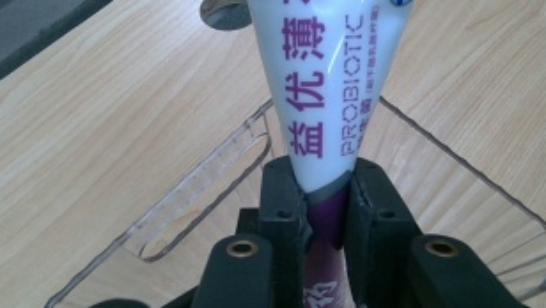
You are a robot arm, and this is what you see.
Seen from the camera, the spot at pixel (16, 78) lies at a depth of 0.280m.
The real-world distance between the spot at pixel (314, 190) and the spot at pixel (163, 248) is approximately 0.149m.
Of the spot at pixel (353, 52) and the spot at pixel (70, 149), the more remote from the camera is the spot at pixel (70, 149).
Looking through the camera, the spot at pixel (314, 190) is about 0.090m away.
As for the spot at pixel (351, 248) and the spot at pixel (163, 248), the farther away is the spot at pixel (163, 248).
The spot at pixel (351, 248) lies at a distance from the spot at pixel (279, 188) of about 0.022m.
